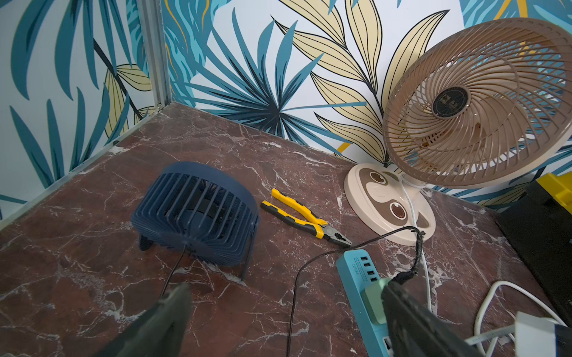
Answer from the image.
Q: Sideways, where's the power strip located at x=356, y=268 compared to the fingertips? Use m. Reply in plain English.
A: Relative to the jaws, the side-to-side position of the power strip located at x=356, y=268 is 0.111 metres to the right.
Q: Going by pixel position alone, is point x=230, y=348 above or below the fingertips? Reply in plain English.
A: Point x=230, y=348 appears below the fingertips in the shot.
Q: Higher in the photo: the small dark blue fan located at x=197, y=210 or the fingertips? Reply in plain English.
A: The small dark blue fan located at x=197, y=210 is higher in the photo.
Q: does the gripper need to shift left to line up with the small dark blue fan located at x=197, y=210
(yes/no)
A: yes
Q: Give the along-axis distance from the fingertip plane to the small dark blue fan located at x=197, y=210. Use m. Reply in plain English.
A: The forward distance from the fingertips along the approach axis to the small dark blue fan located at x=197, y=210 is 0.106 metres.
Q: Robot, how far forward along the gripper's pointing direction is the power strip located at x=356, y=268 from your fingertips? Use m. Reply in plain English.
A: The approach-axis offset between the TCP and the power strip located at x=356, y=268 is 0.157 metres.
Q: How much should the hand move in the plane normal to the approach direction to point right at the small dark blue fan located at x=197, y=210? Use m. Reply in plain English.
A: The sideways and vertical offset from the gripper's axis to the small dark blue fan located at x=197, y=210 is 0.090 metres to the left and 0.032 metres down.
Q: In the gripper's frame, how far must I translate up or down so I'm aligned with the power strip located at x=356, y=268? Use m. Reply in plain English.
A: The TCP, moving up or down in the gripper frame to center on the power strip located at x=356, y=268, needs to go 0.172 metres down.
